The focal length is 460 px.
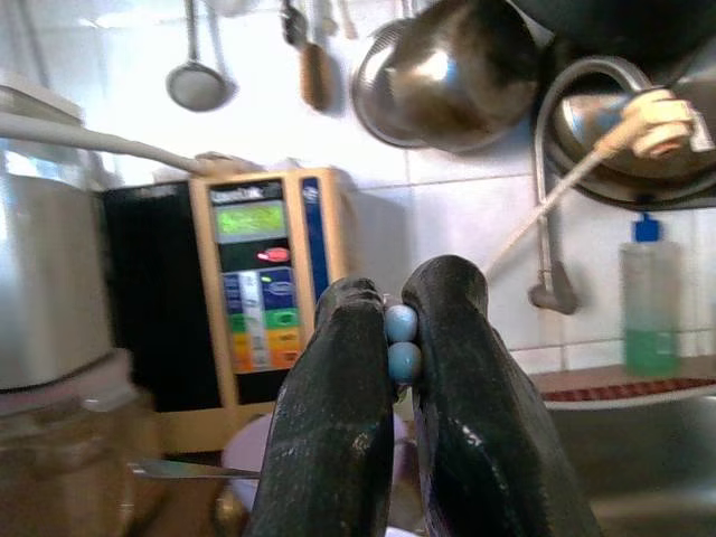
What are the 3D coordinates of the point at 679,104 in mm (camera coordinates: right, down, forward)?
(285, -145, 402)

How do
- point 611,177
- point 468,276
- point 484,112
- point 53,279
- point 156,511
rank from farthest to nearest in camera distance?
point 611,177 → point 484,112 → point 156,511 → point 53,279 → point 468,276

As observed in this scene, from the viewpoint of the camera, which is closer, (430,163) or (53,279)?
(53,279)

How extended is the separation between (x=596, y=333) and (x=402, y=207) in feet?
1.05

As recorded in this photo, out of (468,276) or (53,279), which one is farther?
(53,279)

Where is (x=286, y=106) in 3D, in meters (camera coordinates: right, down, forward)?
(-0.097, -0.209, 0.591)

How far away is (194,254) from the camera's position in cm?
43.3

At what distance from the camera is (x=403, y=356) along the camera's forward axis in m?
0.08

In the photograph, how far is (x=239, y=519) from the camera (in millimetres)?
330

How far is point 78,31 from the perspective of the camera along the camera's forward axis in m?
0.59

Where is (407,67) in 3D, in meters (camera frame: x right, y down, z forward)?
(0.052, -0.219, 0.496)

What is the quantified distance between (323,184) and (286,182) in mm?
35

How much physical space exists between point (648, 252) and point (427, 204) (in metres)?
0.28

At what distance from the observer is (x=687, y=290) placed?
0.62 m

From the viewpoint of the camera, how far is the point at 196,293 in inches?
17.12

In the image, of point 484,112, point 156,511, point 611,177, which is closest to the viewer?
point 156,511

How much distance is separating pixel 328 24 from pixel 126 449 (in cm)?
52.7

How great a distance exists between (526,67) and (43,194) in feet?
1.57

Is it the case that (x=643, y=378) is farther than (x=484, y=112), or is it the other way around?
(x=643, y=378)

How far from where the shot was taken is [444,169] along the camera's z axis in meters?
0.60

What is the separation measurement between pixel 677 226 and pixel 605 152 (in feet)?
0.84

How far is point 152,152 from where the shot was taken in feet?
1.22

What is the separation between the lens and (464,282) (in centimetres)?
9.1
